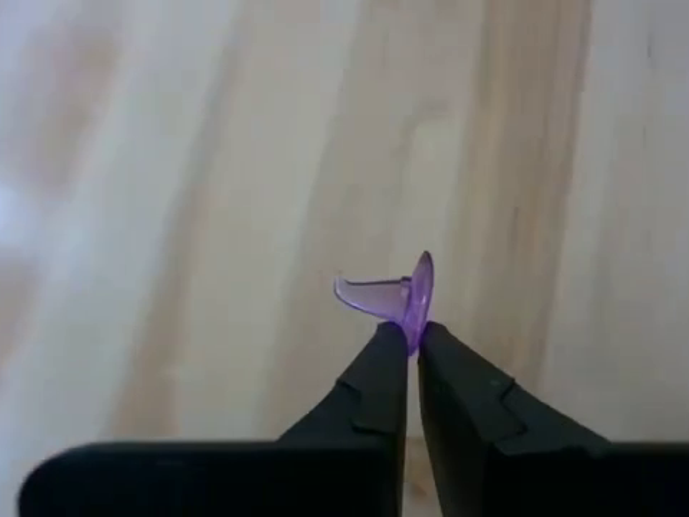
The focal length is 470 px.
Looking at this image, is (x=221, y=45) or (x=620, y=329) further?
(x=221, y=45)

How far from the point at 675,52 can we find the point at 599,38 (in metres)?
0.02

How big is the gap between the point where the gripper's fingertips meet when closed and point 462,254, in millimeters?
39

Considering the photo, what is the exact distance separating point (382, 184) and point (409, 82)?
3.6 centimetres

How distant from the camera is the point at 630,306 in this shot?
0.402ft

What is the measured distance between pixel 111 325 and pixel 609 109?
0.17 metres

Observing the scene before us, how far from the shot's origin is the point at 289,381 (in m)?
0.14

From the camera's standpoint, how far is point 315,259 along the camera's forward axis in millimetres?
145

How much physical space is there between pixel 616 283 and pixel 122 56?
0.19 metres

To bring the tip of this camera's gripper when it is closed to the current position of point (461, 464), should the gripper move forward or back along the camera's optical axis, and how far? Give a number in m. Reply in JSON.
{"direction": "back", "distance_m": 0.039}

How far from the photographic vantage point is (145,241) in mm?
159

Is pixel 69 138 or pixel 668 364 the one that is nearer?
pixel 668 364

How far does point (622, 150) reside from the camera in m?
0.13

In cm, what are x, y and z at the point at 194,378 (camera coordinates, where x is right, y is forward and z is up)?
(-4.6, 14.4, -3.7)

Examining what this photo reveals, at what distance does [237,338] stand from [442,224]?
71mm

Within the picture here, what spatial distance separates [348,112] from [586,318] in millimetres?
97

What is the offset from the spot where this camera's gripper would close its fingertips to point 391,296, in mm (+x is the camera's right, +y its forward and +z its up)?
(-2, 28, 9)

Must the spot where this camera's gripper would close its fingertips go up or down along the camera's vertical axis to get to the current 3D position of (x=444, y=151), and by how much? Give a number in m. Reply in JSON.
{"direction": "up", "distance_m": 0.053}

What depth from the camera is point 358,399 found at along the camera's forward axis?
68 mm

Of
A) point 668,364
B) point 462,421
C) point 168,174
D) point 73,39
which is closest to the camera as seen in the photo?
point 462,421

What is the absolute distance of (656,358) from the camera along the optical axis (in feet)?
0.39

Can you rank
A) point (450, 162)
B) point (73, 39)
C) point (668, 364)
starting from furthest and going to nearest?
point (73, 39) > point (450, 162) > point (668, 364)

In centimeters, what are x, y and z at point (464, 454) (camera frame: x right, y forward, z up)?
(1.8, 6.8, -2.9)

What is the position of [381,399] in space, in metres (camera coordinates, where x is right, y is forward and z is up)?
(0.005, 0.068, -0.021)

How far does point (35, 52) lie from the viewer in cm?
18.9

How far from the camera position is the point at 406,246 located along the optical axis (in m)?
0.14

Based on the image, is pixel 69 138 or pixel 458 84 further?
pixel 69 138
